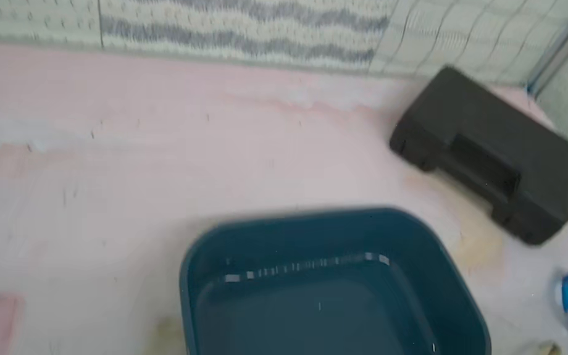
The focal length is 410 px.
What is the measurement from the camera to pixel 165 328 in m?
0.341

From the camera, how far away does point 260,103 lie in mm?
541

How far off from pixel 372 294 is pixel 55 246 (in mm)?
283

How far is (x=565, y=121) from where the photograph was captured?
79.3cm

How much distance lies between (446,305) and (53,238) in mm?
363

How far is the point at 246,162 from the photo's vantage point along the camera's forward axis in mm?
472

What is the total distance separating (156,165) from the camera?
441 millimetres

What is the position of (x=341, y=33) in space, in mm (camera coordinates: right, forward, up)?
(89, 631, 206)

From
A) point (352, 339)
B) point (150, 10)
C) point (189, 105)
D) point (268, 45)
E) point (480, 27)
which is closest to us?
point (352, 339)

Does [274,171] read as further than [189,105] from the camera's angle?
No

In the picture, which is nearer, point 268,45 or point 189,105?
point 189,105

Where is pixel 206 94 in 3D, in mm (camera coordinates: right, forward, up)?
(-94, 528, 96)

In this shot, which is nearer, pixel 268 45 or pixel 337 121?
pixel 337 121

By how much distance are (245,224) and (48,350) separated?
16.4cm

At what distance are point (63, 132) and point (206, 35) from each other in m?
0.235

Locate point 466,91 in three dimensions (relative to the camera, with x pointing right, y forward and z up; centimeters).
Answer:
(26.0, 57.2, 11.5)

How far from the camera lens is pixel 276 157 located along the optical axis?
0.487 m

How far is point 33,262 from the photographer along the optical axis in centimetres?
35.3

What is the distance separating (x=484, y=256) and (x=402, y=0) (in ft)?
1.216

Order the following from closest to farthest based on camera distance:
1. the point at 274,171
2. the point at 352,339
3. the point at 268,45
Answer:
1. the point at 352,339
2. the point at 274,171
3. the point at 268,45

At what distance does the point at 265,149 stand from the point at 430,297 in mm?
237

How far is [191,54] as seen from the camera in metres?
0.573

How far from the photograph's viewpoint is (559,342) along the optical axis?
0.406 metres
